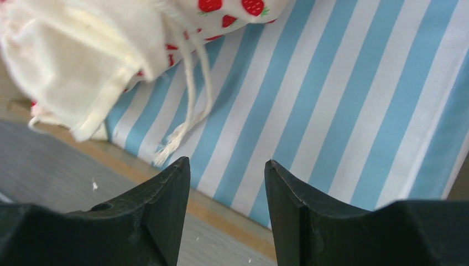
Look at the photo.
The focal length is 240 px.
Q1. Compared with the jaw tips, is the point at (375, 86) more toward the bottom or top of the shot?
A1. top

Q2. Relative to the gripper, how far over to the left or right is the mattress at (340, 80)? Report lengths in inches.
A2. 4.3 in to the right

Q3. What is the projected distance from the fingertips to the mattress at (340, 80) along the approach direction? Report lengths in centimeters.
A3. 10.5 cm

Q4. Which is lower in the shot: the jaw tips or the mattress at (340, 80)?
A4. the jaw tips

